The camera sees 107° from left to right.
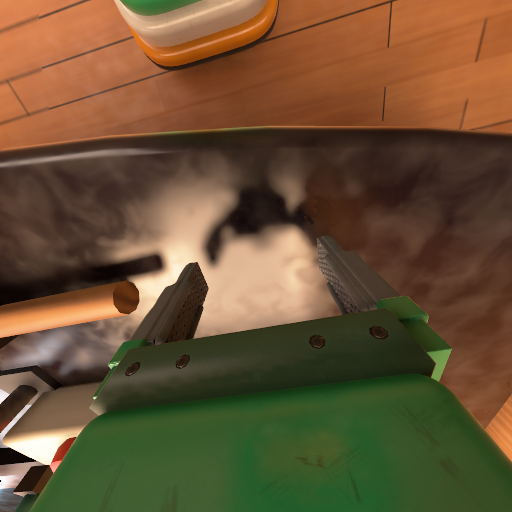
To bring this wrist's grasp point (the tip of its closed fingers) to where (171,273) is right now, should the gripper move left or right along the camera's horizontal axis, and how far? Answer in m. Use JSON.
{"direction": "left", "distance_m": 0.083}

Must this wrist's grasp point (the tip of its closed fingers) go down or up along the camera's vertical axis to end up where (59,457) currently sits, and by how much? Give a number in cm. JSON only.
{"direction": "down", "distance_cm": 20.2}

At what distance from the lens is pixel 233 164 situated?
13.6 cm

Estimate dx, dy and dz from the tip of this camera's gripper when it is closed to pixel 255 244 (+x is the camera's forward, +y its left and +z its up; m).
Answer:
(0.012, 0.003, 0.017)

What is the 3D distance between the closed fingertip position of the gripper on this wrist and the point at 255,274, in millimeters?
29

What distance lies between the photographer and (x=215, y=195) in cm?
14.6

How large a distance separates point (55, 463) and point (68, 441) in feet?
0.05

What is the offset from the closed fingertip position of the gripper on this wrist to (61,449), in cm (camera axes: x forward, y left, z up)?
(4.6, 20.9, -19.9)

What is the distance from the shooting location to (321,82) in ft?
2.32

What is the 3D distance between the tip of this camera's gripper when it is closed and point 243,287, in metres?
0.04

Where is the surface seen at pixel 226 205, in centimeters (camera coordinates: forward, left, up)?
(14.9, 2.3, 4.0)

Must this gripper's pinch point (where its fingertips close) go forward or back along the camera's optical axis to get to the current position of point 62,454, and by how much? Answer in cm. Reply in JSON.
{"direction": "forward", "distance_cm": 4.2}

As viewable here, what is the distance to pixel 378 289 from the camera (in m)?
0.08

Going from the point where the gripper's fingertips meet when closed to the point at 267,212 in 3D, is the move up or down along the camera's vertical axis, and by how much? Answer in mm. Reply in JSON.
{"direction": "up", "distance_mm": 42}

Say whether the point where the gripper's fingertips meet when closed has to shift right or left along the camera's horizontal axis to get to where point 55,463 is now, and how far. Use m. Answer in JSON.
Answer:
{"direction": "left", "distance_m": 0.209}

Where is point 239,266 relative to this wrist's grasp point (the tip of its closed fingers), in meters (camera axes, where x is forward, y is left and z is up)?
(0.022, 0.018, -0.003)

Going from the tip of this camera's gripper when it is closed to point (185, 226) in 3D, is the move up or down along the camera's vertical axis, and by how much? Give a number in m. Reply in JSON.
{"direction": "up", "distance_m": 0.032}

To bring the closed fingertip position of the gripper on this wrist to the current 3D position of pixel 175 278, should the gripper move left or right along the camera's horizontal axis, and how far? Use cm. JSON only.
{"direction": "left", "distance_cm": 8.0}
